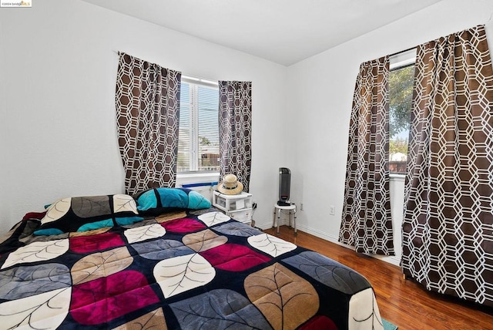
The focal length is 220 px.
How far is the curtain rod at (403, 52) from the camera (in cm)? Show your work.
Edge pixels: (388, 56), (417, 47)
Actual span ≈ 32.1 cm
Span in pixels = √((417 - 388)² + (56 - 47)²) = 30 px
Depth = focal length · actual span / span in pixels = 220 · 32.1 / 30 = 235.4 cm
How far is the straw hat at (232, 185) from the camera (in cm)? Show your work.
Edge pixels: (217, 186), (243, 186)
Actual span ≈ 33.4 cm
Span in pixels = 243 - 217 = 26 px
Depth = focal length · actual span / span in pixels = 220 · 33.4 / 26 = 282.6 cm
